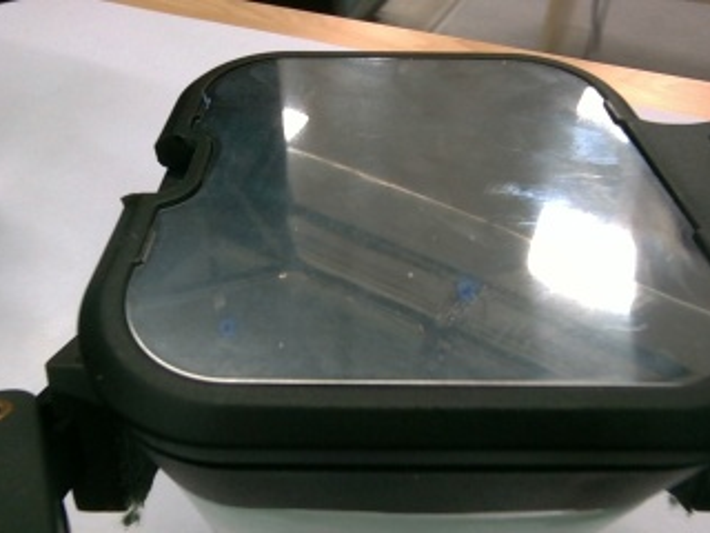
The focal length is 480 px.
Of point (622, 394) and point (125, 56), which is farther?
point (125, 56)

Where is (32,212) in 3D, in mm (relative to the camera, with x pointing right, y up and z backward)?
(-174, 29, -257)

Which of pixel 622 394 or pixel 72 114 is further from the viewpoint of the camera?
pixel 72 114

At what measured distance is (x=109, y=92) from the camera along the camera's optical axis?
333 mm

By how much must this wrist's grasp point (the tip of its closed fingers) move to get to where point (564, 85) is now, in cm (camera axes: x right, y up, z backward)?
(4.7, 5.4, -1.3)

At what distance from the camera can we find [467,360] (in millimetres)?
67

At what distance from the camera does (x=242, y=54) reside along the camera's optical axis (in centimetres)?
36.0

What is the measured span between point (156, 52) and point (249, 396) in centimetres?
38.5

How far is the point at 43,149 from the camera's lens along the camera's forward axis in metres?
0.293

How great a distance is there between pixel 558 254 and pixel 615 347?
1.8 centimetres

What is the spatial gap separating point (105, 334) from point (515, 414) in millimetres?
57

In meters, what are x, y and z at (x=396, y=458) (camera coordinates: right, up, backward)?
(0.005, -0.025, -0.063)

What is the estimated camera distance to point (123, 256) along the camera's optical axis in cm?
7.7

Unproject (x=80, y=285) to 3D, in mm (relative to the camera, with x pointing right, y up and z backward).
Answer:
(-128, -9, -222)

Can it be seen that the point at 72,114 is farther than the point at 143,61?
No

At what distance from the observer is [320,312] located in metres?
0.073

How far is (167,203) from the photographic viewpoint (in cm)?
8.6

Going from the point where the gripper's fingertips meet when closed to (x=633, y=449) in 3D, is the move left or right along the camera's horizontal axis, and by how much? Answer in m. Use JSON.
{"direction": "right", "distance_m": 0.029}

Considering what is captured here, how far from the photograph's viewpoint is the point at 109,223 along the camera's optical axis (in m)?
0.249

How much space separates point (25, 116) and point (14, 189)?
80 mm

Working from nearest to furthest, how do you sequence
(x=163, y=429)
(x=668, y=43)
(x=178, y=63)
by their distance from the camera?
1. (x=163, y=429)
2. (x=178, y=63)
3. (x=668, y=43)

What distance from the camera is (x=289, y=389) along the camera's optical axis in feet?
0.206

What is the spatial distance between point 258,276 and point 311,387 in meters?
0.022

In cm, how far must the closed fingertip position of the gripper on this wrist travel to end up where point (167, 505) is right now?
11.2

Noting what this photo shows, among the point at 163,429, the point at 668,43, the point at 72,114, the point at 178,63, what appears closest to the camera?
the point at 163,429

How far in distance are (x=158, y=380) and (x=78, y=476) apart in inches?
1.10

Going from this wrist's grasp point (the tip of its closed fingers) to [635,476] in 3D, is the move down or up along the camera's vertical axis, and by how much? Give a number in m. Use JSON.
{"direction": "down", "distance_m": 0.023}
